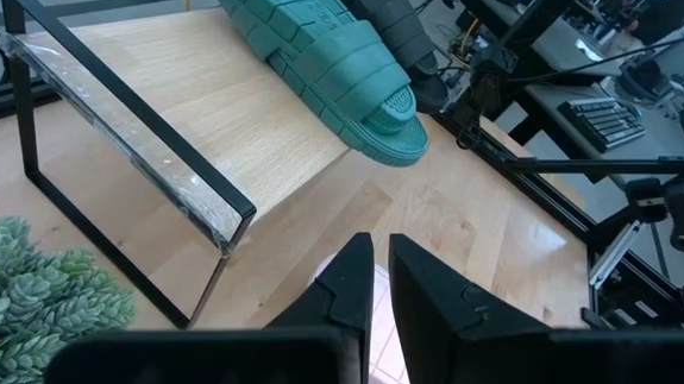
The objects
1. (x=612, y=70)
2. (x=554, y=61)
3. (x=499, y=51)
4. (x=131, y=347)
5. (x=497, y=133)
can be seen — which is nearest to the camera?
(x=131, y=347)

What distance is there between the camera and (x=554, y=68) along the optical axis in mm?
941

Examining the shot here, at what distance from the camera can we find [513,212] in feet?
2.250

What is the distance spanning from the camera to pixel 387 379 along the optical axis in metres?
0.324

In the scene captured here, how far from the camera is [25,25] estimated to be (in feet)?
0.803

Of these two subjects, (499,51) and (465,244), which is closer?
(465,244)

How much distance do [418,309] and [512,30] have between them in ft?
2.368

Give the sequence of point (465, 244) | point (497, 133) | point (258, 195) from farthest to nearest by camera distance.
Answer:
point (497, 133) → point (465, 244) → point (258, 195)

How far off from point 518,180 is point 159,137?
2.252 ft

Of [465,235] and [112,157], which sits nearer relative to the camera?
[112,157]

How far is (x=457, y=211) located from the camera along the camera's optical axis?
0.612m

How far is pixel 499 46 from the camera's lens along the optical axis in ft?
2.258

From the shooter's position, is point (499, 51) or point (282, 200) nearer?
point (282, 200)

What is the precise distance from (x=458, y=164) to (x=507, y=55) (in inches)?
8.62

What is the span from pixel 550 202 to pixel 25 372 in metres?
0.792

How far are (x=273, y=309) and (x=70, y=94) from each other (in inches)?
9.70

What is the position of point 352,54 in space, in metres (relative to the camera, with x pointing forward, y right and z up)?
(0.327, 0.009, 0.118)

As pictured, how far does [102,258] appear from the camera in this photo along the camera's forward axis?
1.103 feet

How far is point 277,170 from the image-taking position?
284 millimetres

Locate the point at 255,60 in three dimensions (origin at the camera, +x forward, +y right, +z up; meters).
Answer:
(0.352, -0.079, 0.121)

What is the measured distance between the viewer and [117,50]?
0.282m

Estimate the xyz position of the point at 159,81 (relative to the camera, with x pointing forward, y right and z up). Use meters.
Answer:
(0.283, -0.134, 0.081)

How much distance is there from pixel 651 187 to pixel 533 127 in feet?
1.145
